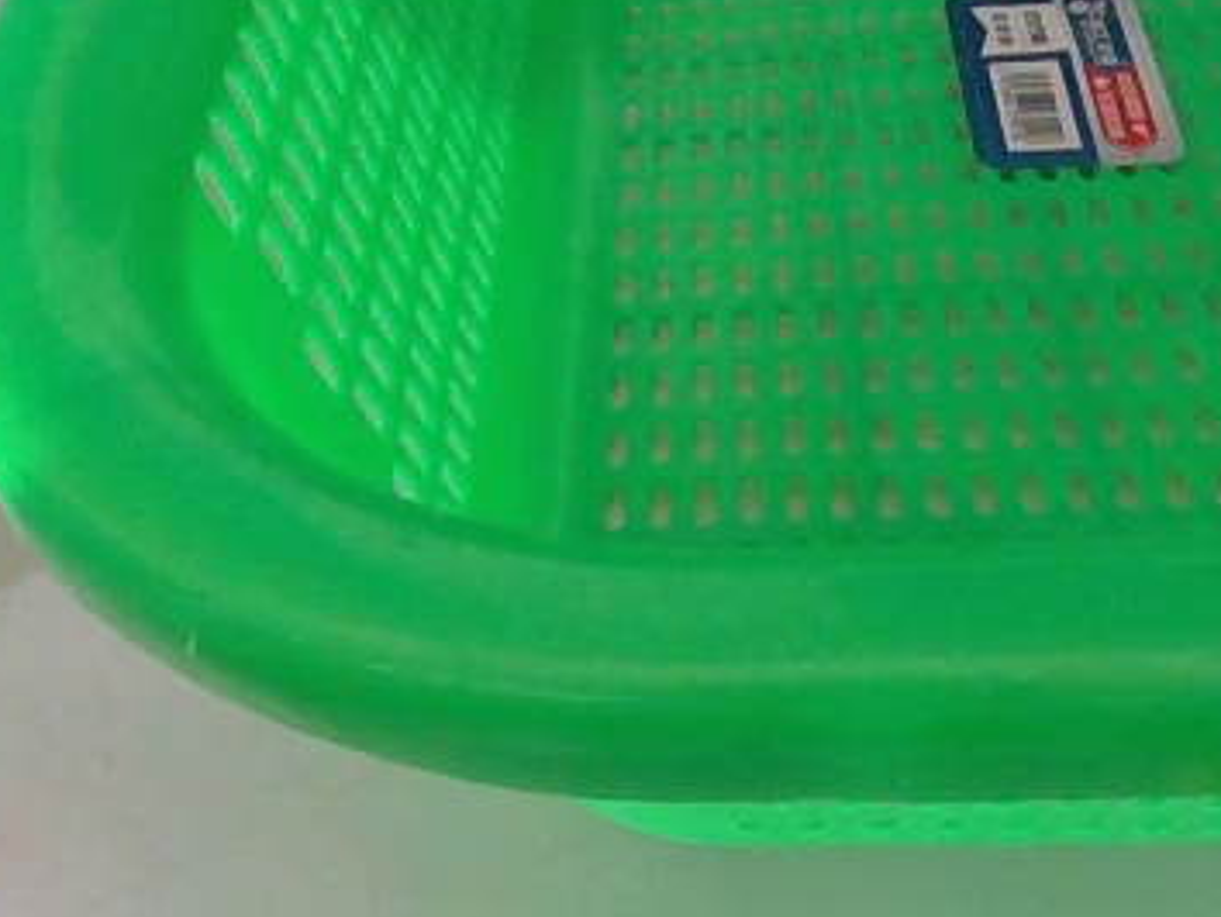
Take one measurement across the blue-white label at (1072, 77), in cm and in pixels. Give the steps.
Actual span ≈ 3.5 cm
Edges: (964, 85), (1157, 71)
Span in pixels = √((1157 - 964)² + (85 - 71)²) = 194 px
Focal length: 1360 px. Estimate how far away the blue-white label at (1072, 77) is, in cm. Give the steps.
Depth = focal length · actual span / span in pixels = 1360 · 3.5 / 194 = 24.5 cm
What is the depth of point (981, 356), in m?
0.213
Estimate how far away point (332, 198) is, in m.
0.160
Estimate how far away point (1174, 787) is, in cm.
8.1
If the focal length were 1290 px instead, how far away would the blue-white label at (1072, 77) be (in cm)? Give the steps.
Depth = focal length · actual span / span in pixels = 1290 · 3.5 / 194 = 23.3 cm
